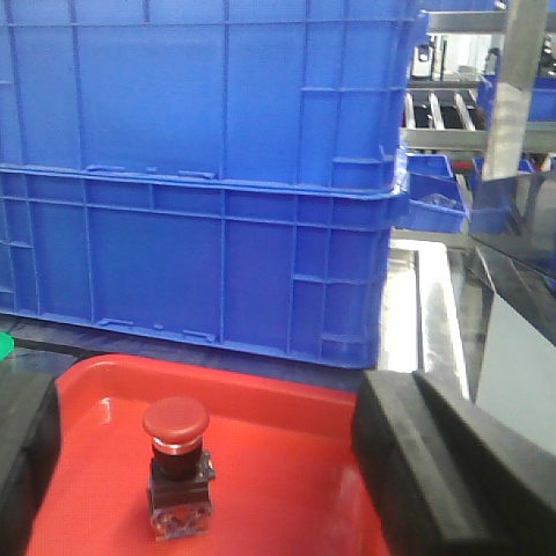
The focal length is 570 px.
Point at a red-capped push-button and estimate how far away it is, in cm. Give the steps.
Position in the image: (178, 469)
Edge pixels: (150, 469), (212, 465)
Apparent size = sqrt((212 - 150)^2 + (469 - 465)^2) = 62 px
True size ≈ 3.6 cm
Depth = focal length * true size / apparent size = 570 * 3.6 / 62 = 33.1 cm
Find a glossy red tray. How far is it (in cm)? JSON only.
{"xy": [282, 400], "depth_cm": 42.9}
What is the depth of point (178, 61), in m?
0.475
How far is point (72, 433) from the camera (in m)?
0.429
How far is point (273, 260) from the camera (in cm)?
50.3
